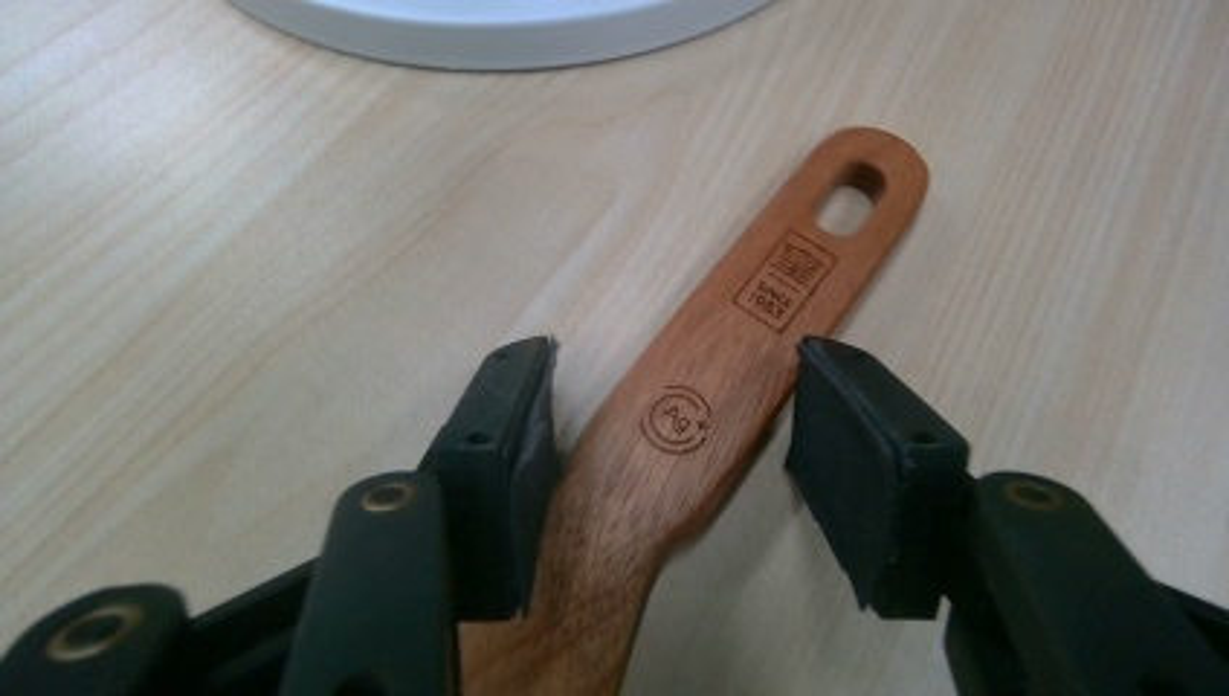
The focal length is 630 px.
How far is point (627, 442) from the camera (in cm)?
10.5
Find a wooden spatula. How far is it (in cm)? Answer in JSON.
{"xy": [662, 453], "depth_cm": 10.4}
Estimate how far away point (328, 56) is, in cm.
14.5
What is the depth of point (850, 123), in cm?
13.7
